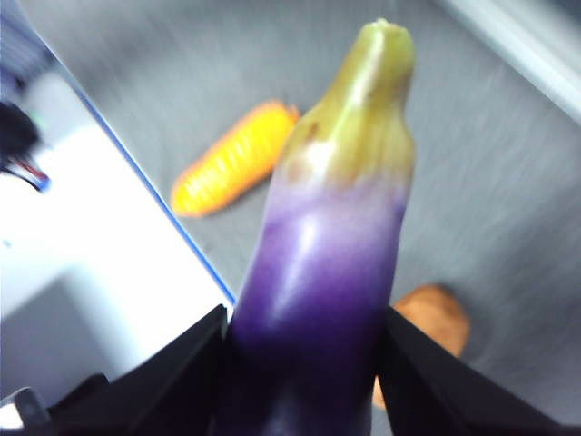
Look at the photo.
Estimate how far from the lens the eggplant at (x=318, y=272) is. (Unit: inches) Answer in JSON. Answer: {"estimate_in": 3.7}
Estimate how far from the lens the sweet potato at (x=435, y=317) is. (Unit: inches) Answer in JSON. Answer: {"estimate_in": 11.7}
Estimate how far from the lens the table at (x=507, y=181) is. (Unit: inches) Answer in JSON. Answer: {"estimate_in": 13.2}
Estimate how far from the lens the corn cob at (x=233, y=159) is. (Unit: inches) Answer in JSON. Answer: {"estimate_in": 13.7}
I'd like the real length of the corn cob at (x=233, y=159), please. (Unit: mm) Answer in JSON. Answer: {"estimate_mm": 142}
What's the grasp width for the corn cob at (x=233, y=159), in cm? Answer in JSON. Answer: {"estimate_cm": 5.1}
